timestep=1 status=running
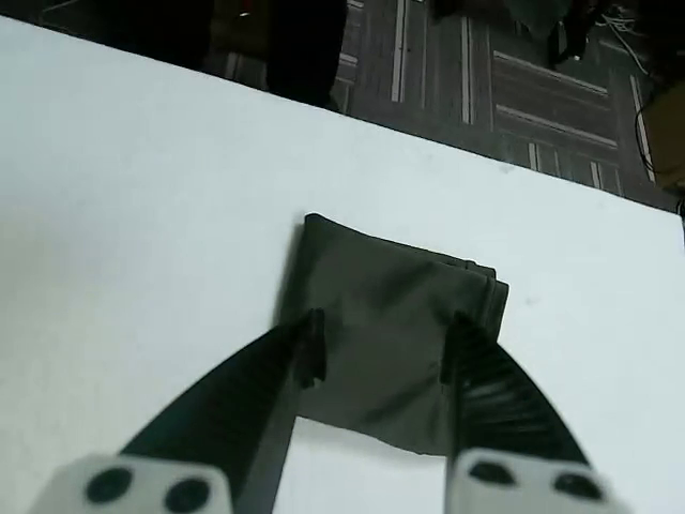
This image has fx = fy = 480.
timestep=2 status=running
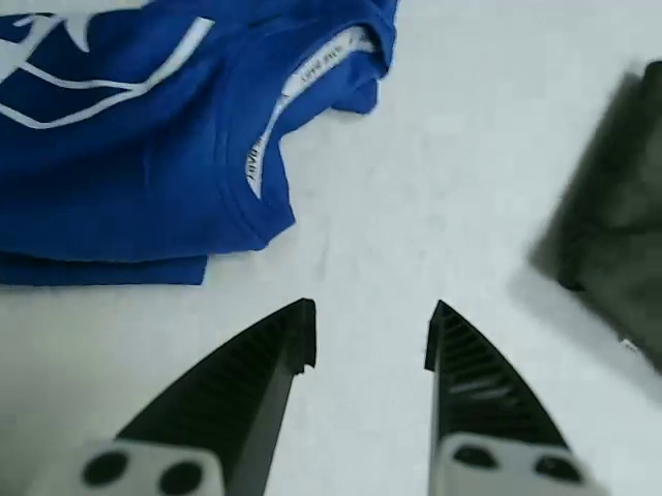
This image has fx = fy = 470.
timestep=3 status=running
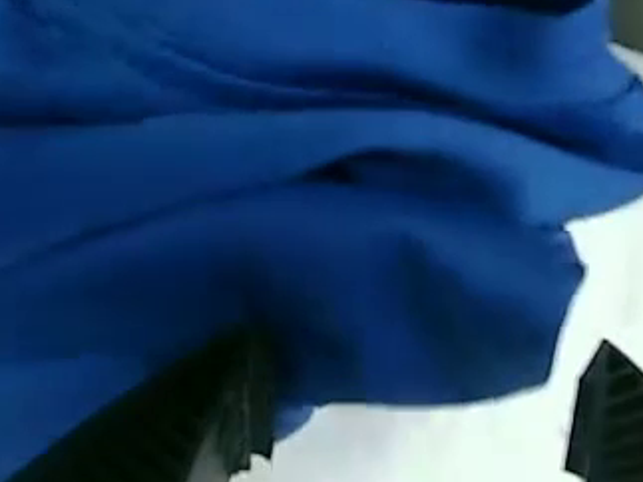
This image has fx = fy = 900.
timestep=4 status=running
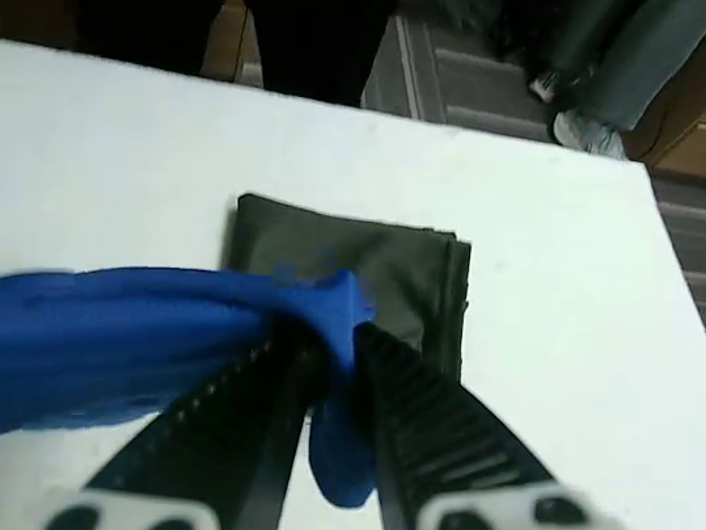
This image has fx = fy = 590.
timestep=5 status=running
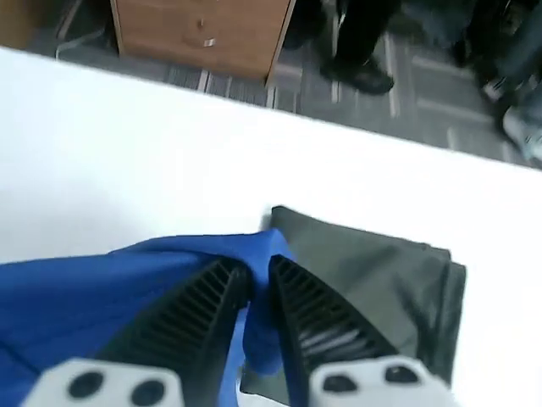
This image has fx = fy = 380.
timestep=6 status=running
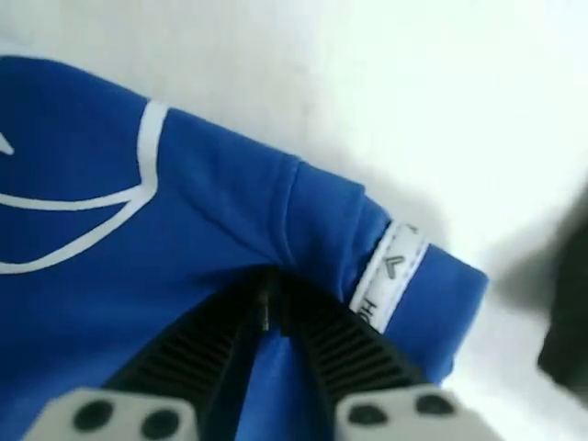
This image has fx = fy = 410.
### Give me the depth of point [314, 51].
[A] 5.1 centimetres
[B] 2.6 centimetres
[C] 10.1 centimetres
[C]

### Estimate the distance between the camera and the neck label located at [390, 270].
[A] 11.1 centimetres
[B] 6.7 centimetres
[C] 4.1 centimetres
[A]

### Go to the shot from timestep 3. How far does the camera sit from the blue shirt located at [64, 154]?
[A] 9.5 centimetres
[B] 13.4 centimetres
[B]

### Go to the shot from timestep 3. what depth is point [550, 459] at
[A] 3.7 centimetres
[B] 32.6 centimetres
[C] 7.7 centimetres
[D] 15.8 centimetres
[D]

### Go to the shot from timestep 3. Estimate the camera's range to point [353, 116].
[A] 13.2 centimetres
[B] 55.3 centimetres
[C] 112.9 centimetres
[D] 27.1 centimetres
[A]

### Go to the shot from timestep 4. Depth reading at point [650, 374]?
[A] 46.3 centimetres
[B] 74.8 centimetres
[A]

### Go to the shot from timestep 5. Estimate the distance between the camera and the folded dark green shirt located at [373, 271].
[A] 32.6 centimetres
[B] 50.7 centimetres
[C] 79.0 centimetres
[A]

